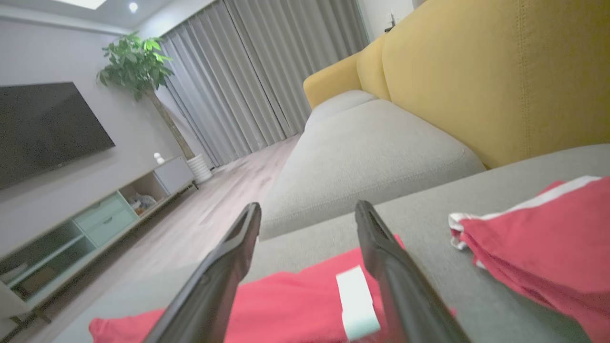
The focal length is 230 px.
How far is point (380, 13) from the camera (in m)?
2.064
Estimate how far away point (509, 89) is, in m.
0.407
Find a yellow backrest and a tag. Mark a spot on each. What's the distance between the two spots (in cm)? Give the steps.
Yellow backrest: at (500, 71), depth ≈ 40.7 cm
Tag: at (357, 300), depth ≈ 18.8 cm
Offset across the image ≈ 43.3 cm
Depth offset = 40.7 − 18.8 = 21.9 cm
Straight-line distance = √(offset across the image² + depth offset²) = √(43.3² + 21.9²) = 48.5 cm
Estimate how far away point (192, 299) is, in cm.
6.4
